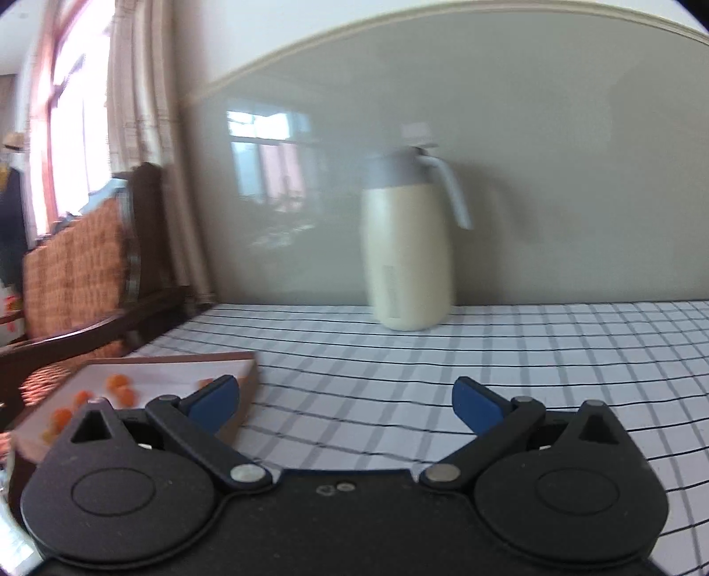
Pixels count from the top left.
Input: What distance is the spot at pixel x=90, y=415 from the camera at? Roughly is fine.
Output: Roughly 7 centimetres
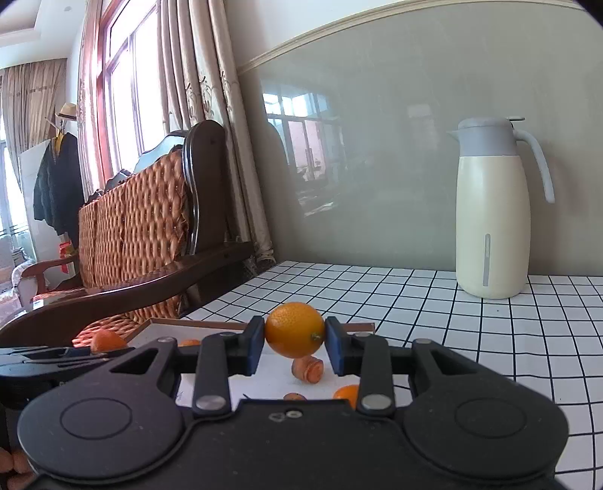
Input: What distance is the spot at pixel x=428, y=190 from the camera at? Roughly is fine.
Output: Roughly 50 centimetres
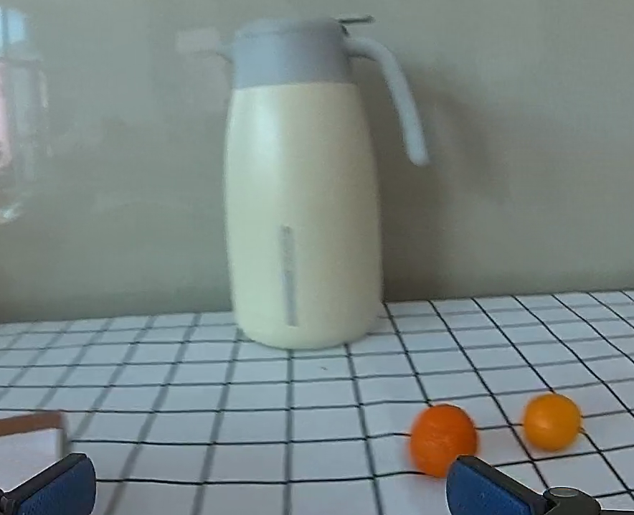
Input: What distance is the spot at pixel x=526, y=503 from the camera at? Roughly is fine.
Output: Roughly 9 centimetres
